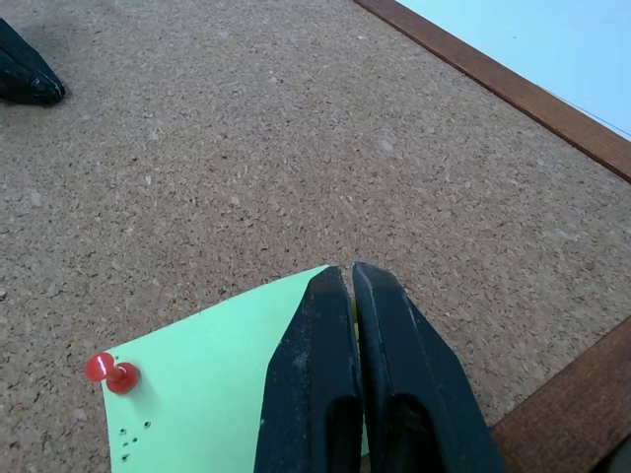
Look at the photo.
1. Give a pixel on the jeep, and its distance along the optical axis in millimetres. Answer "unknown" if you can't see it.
unknown
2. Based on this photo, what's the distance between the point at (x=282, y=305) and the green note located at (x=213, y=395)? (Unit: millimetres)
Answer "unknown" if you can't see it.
about 31 mm
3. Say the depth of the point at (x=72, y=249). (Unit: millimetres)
about 129 mm
